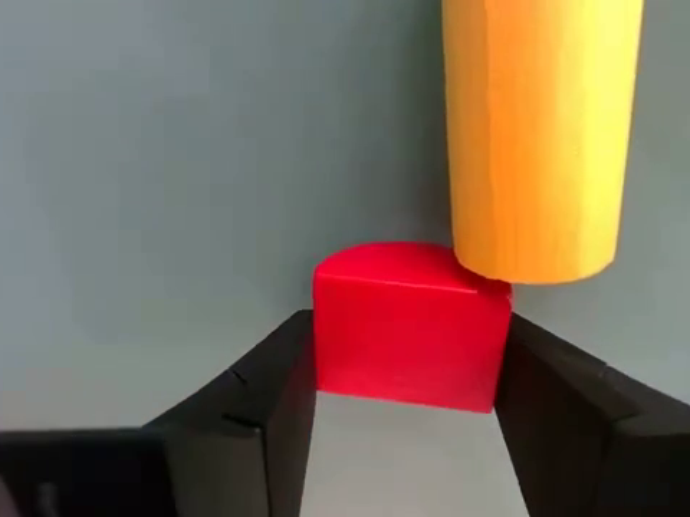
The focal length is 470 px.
**Question:** I'm wondering how far the yellow block at (x=535, y=129) is from the red block at (x=411, y=326).
**Answer:** 4.3 cm.

**Question:** Tell me which of the red block at (x=411, y=326) and the yellow block at (x=535, y=129) is more distant from the lens.
**Answer:** The red block.

**Question:** Does a 7.1 cm opening suffice to grasp the red block at (x=411, y=326) across its width? (Y/N)
**Answer:** Y.

